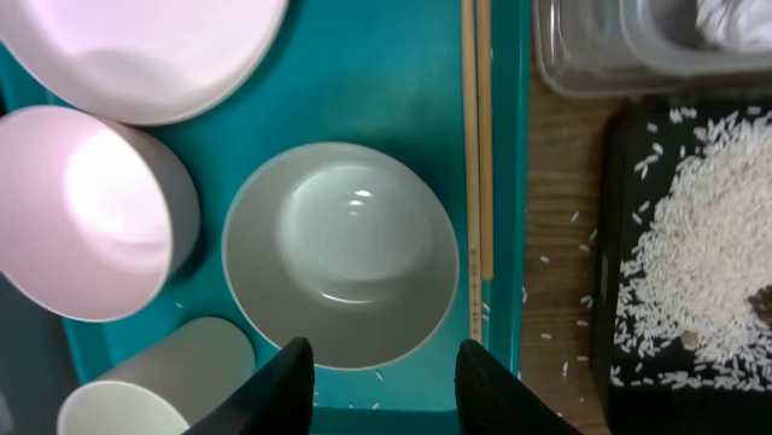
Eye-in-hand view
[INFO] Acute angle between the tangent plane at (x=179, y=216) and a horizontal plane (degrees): 73 deg
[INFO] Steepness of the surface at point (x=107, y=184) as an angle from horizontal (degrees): 19 deg
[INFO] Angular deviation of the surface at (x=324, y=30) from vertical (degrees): 86 deg
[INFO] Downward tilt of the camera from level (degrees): 72 deg
